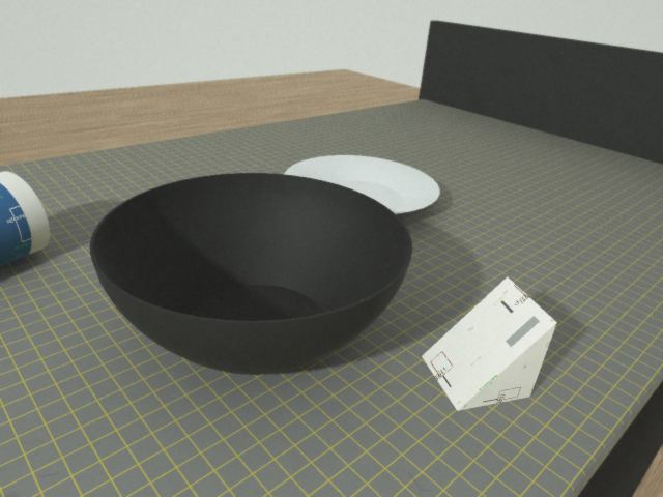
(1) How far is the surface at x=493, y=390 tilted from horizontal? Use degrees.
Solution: 90
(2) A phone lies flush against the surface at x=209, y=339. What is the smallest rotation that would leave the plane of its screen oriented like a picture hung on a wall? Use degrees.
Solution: 15
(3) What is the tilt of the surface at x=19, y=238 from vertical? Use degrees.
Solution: 7
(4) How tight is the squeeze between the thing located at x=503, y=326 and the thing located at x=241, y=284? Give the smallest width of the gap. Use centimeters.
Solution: 5
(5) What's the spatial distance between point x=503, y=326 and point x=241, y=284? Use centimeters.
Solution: 19
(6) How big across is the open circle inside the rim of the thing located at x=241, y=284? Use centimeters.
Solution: 19
